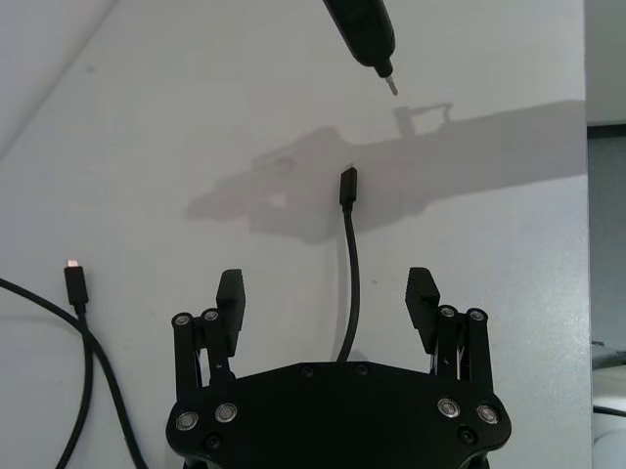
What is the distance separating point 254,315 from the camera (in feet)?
0.771

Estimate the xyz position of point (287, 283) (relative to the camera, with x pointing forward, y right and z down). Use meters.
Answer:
(0.245, -0.016, 0.030)

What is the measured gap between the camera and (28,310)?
9.78 inches

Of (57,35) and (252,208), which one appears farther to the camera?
(57,35)

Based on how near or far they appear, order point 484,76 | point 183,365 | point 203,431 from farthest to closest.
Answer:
point 484,76
point 183,365
point 203,431

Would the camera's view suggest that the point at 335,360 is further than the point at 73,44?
No

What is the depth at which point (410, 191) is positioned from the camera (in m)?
0.279

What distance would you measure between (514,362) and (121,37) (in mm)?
501

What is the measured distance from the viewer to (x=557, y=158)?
0.288 m

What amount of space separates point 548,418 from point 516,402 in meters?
0.016

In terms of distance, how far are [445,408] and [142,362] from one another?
0.593 feet

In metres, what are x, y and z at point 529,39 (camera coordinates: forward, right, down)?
(0.371, 0.212, -0.192)

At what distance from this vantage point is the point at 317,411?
0.101 metres

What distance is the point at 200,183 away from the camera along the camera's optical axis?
0.299 metres

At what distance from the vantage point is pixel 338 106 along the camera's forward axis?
0.338 metres

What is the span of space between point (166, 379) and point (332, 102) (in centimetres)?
25.7

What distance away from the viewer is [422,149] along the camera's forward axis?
303 millimetres

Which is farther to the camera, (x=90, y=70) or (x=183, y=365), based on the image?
(x=90, y=70)

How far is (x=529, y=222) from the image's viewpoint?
0.847 feet

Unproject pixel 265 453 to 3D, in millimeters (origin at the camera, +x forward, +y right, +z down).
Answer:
(91, -11, 52)

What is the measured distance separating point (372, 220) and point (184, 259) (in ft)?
0.430

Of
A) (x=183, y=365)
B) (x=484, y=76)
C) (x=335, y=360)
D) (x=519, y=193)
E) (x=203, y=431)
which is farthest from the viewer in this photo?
(x=484, y=76)

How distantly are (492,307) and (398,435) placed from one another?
0.157 metres
